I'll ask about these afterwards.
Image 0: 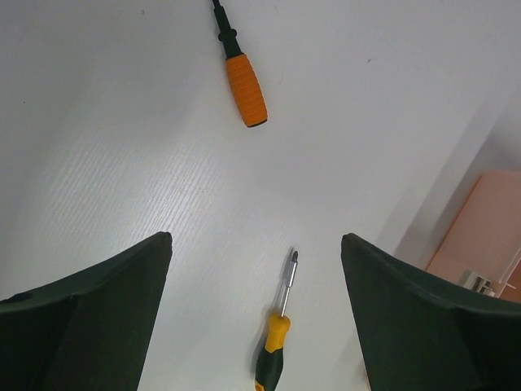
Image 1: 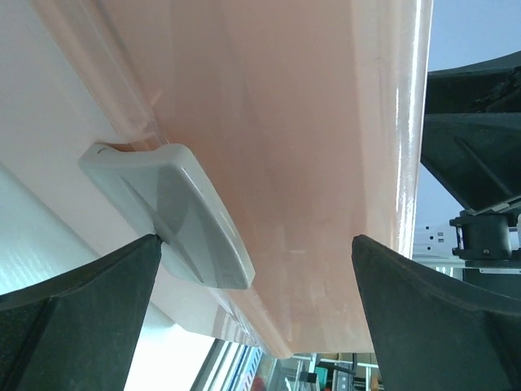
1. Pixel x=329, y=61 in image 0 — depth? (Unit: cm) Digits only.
33.7
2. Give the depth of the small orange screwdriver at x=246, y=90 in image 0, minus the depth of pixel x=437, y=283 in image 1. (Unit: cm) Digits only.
20.1
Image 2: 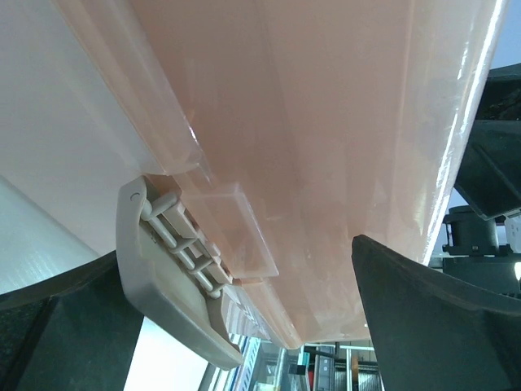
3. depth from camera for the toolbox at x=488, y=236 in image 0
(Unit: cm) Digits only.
43.1
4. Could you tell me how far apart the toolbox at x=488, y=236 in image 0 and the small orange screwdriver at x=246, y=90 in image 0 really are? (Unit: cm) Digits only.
38.8
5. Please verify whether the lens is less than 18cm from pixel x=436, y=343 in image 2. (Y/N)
Y.
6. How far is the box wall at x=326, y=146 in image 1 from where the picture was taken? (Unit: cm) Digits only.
12.5
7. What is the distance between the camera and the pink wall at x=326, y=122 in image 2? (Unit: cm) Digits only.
11.3
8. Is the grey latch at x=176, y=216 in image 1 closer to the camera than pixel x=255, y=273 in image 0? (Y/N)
Y.
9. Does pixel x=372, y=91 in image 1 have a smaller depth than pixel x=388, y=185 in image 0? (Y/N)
Y.
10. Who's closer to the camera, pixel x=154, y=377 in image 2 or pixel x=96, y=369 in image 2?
pixel x=96, y=369 in image 2
